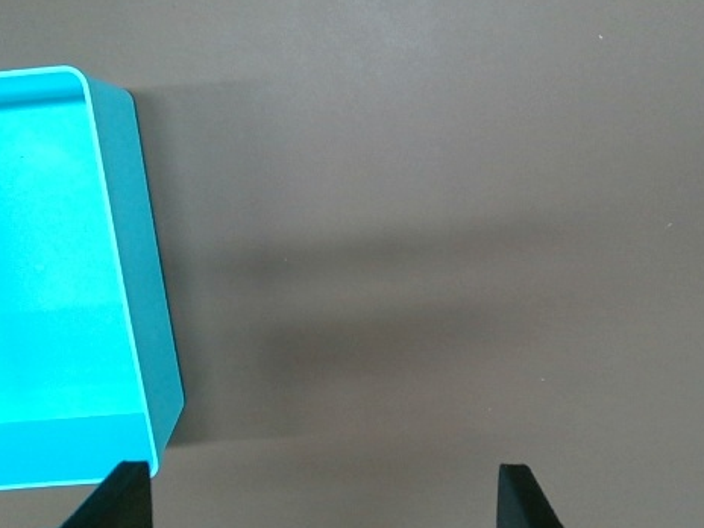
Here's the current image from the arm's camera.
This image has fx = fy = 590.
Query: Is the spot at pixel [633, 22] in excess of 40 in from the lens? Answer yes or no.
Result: No.
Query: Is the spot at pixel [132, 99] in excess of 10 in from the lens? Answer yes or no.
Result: Yes.
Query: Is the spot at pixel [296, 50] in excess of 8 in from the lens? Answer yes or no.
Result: Yes.
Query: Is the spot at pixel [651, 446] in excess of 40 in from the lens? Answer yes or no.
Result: No.
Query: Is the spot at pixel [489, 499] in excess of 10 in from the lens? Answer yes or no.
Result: Yes.
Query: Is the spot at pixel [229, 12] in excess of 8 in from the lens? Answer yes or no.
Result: Yes.
